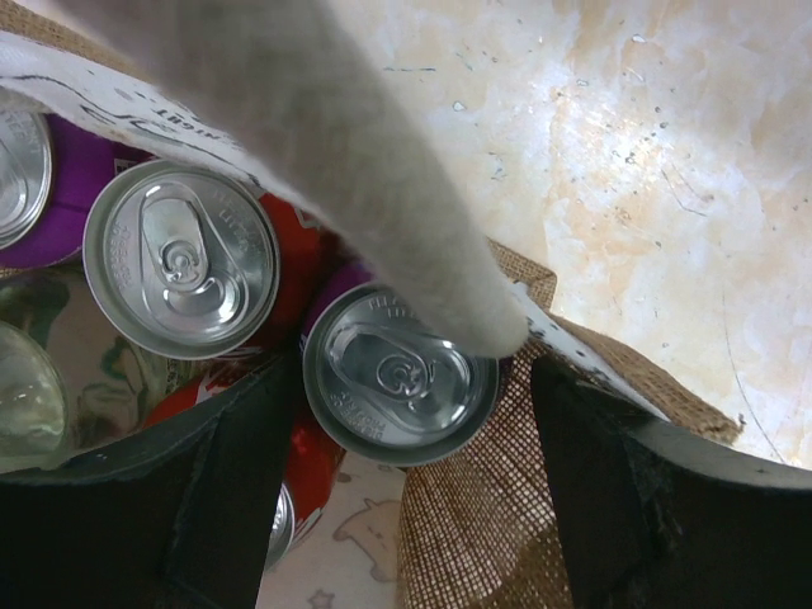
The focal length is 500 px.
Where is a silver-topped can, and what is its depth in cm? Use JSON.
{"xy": [182, 248], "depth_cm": 12.9}
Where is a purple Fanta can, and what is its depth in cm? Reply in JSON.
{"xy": [57, 165], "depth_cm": 13.0}
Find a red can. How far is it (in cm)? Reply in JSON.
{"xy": [314, 457], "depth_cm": 14.5}
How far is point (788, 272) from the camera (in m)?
0.235
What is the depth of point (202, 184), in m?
0.126
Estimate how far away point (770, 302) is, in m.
0.238
